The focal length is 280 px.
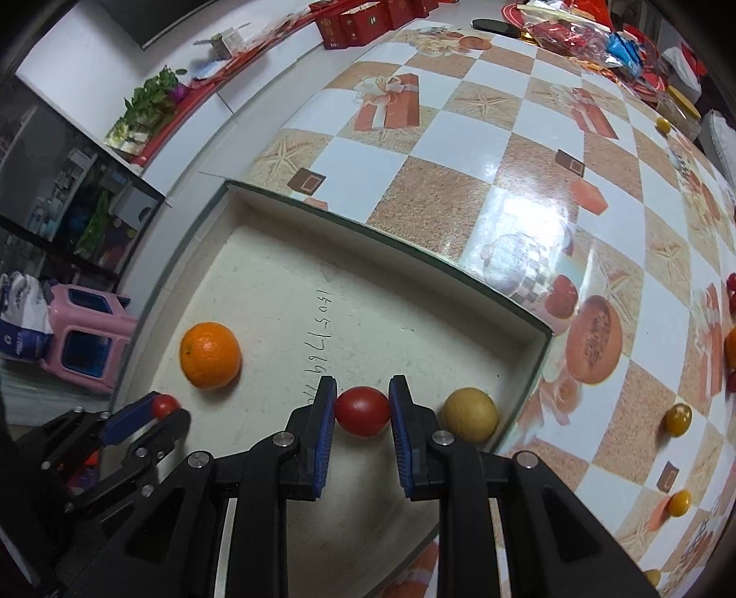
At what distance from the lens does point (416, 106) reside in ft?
0.620

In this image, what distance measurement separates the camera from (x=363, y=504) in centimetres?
12.5

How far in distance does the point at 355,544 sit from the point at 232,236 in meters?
0.217

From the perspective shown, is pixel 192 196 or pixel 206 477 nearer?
pixel 206 477

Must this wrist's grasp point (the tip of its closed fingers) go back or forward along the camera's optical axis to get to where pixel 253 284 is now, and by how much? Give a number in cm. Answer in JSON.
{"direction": "forward", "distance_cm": 4.0}

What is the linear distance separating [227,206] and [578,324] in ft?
0.765

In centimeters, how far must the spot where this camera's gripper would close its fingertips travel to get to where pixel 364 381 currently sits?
1.2

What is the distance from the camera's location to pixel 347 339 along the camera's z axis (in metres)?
0.148

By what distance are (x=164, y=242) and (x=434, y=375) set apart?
1337 mm

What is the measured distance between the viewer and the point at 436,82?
19.4 centimetres

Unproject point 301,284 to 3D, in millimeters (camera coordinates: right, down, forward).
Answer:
(-35, -17, 161)

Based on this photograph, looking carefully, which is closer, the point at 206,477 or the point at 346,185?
the point at 206,477

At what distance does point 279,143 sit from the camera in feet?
0.663

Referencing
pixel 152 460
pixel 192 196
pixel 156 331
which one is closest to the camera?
pixel 152 460

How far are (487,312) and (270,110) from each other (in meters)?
1.517

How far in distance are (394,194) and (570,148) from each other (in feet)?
0.516

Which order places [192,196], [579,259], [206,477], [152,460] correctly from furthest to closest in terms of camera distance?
[192,196] → [579,259] → [152,460] → [206,477]

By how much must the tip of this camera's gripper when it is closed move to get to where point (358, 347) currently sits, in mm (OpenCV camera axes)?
(-3, -19, 17)

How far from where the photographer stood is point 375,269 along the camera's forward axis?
0.153 meters

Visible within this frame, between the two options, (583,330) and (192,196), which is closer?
(583,330)

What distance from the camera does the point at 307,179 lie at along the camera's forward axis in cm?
18.7

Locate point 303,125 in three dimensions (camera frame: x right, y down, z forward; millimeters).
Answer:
(-50, -164, 204)

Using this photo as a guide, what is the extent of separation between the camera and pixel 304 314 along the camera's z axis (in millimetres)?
156

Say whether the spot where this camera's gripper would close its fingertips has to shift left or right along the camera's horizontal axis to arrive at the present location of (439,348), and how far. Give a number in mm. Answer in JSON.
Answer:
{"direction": "right", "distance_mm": 38}

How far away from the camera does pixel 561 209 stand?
5.60 inches

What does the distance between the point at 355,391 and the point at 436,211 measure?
116 mm

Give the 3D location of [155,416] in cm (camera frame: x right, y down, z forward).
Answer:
(-13.9, 7.0, 14.5)
